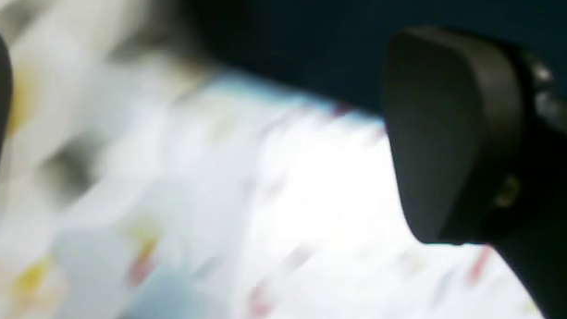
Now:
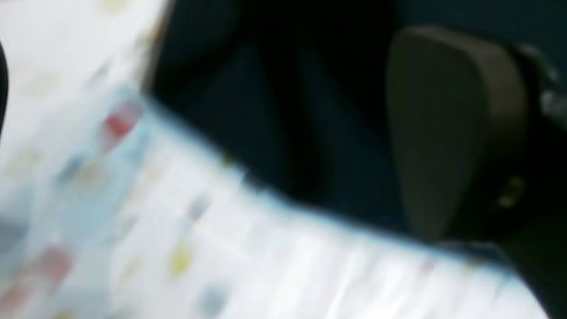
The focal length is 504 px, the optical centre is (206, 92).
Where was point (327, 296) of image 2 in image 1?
[270, 135]
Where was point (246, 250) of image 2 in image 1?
[128, 86]
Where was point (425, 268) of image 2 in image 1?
hidden
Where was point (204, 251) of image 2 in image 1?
[58, 98]
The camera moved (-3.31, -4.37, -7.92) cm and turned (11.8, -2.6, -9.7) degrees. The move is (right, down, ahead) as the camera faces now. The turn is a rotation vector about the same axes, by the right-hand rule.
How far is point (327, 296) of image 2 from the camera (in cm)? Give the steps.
Match in image 1: (270, 135)
Lens distortion: small
Without the rotation = (270, 135) rotated by (-11.8, 2.6, 9.7) degrees = (279, 256)
Disparity in x = 279 - 327 = -48 px
Pixels from centre = 279 - 206 = 73 px
Depth = (focal length * move right - pixels from centre * move ahead) / disparity = (504 * (-3.31) - 73 * (-7.92)) / (-48) = (-1668.24 - (-578.16)) / (-48) = -1090.08 / (-48) = 22.7 cm
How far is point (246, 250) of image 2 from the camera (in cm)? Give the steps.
Match in image 1: (128, 86)
Lens distortion: small
Without the rotation = (128, 86) rotated by (-11.8, 2.6, 9.7) degrees = (143, 179)
Disparity in x = 143 - 246 = -103 px
Pixels from centre = 143 - 206 = -63 px
Depth = (focal length * move right - pixels from centre * move ahead) / disparity = (504 * (-3.31) - (-63) * (-7.92)) / (-103) = (-1668.24 - 498.96) / (-103) = -2167.2 / (-103) = 21.0 cm
